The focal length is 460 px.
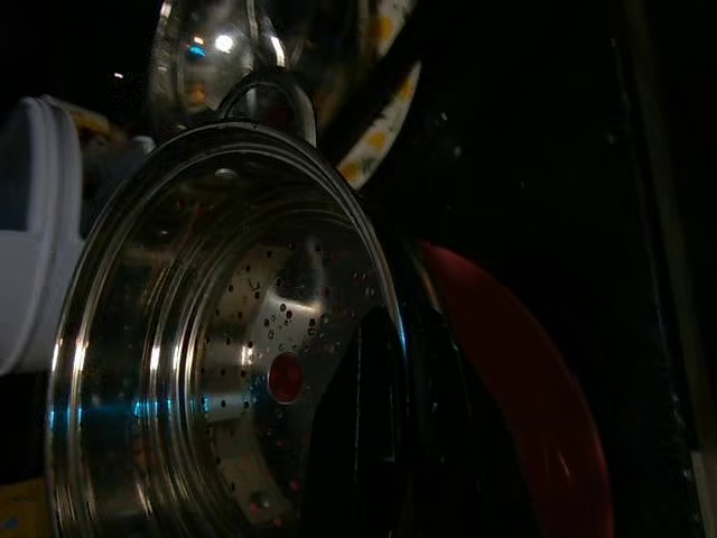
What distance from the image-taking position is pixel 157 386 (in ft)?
0.668

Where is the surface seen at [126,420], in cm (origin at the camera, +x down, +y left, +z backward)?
(6.9, 10.4, -19.8)

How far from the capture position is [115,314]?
19.7 cm

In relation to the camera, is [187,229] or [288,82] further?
[288,82]

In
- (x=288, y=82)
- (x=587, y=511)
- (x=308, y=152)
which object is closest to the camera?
(x=308, y=152)

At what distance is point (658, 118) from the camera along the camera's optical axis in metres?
0.178

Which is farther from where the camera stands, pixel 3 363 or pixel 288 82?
pixel 3 363

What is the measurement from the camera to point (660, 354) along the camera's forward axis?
6.49 inches

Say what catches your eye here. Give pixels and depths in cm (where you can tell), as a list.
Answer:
- plate [527,415]
- colander [223,335]: 20.6 cm

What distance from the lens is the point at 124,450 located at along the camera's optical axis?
0.634ft

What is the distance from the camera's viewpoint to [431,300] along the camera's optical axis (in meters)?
0.103

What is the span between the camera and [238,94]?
26.0cm

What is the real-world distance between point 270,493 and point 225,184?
0.126m

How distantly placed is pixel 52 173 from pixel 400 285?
0.349 metres

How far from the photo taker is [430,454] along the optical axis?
0.235ft

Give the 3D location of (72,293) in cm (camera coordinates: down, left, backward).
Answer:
(1.2, 12.2, -19.0)

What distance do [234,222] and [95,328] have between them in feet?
0.255
